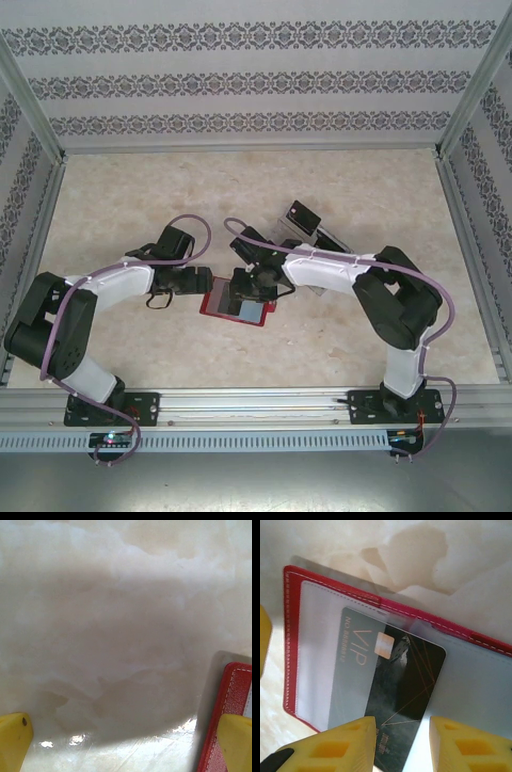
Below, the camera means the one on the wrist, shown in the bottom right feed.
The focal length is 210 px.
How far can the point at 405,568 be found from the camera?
0.090 metres

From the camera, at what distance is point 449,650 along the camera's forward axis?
3.40 inches

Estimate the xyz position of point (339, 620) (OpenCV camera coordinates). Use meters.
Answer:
(-0.024, -0.013, 0.108)

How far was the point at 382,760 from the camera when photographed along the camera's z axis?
0.118 meters

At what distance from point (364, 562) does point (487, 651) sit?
6.9 centimetres

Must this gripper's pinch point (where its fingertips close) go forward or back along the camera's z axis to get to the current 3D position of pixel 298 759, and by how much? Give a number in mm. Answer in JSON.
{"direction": "back", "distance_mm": 32}

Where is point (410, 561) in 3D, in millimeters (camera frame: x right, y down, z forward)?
(11, -36, 88)

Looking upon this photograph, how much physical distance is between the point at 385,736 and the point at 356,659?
4.5cm

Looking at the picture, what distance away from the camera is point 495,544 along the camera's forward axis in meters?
0.072

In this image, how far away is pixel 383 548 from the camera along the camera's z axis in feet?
0.302

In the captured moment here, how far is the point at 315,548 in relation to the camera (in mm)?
109

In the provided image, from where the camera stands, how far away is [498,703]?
0.274 ft

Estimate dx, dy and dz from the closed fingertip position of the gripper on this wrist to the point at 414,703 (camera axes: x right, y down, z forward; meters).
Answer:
(0.006, -0.008, 0.007)

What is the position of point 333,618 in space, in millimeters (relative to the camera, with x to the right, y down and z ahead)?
(-27, -15, 110)

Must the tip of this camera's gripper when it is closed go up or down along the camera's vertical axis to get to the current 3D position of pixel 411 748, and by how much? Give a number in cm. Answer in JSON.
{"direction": "down", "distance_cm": 1.8}

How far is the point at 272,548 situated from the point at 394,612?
84 millimetres

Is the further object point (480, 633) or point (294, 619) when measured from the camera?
point (294, 619)

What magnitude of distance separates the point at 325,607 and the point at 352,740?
2.71 inches

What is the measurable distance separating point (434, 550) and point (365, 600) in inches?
1.49

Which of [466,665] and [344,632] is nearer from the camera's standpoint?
[466,665]

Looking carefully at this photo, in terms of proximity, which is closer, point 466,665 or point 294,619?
point 466,665

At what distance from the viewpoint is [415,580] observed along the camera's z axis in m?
0.090

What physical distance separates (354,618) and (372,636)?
13 mm

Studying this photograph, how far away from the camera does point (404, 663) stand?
3.76 inches

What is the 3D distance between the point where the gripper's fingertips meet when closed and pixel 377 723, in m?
0.024
